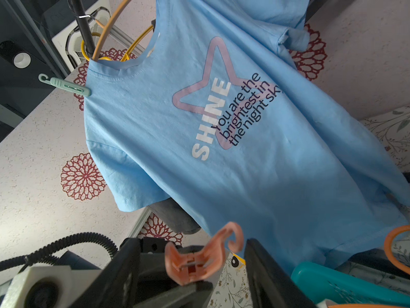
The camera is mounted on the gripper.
Lining the jaws up with the mint clothespin at pixel (x=65, y=85) requires a translation of 214 mm left and 50 mm up.
Measured left/right from the fingertips, the light blue t-shirt at pixel (x=214, y=134) sits 38 mm right.
Only counting the approach direction, the mint clothespin at pixel (x=65, y=85) is forward of the fingertip plane by 236 mm.
